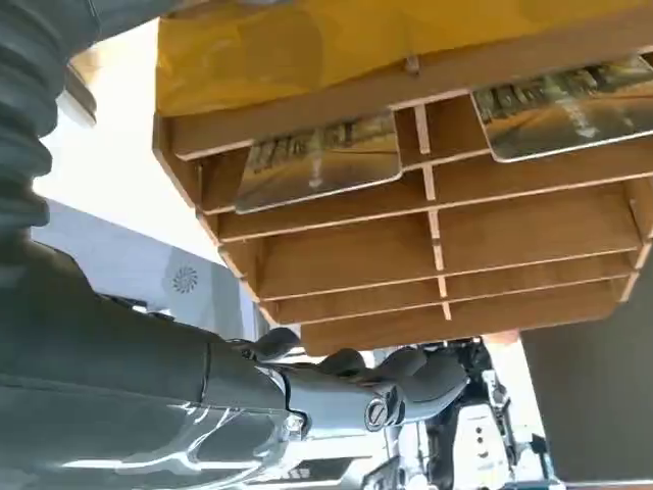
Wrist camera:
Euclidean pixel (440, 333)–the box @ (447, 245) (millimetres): 65
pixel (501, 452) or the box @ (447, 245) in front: box @ (447, 245)
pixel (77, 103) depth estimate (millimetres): 210
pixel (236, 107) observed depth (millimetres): 172
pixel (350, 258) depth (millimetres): 237
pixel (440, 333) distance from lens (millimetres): 262
